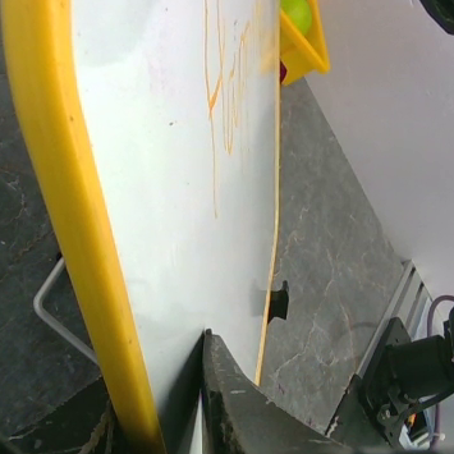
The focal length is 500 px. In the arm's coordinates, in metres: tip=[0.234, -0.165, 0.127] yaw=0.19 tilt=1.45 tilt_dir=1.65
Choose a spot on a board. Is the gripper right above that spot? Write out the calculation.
Board: pixel (145, 77)
Going straight down, the gripper lands at: (168, 348)
Gap right in the picture ≈ -0.057 m
Gap up in the picture ≈ 0.014 m
Picture right, in the arm's axes = (cos(yaw), sin(yaw)) = (cos(0.19), sin(0.19)) = (0.982, 0.189)
Picture up, in the arm's axes = (-sin(yaw), cos(yaw)) = (-0.189, 0.982)
Move = gap right × picture right + gap up × picture up = -0.057 × (0.982, 0.189) + 0.014 × (-0.189, 0.982) = (-0.059, 0.003) m
Target = tip + move = (0.234, -0.165) + (-0.059, 0.003) = (0.175, -0.162) m
Length of the move = √((-0.059)² + 0.003²) = 0.059 m
Lined up (within 0.02 m)? 0.059 ≥ 0.02, so no
